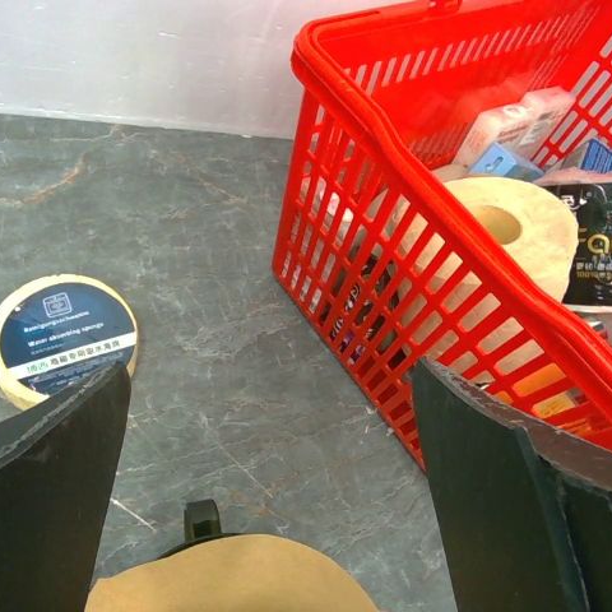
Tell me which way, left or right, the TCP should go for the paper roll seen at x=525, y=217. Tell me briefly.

Right, that's it.

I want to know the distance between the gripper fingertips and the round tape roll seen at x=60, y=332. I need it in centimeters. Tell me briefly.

It measures 29.9 cm.

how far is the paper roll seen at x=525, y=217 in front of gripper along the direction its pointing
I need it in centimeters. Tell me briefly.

19.6 cm.

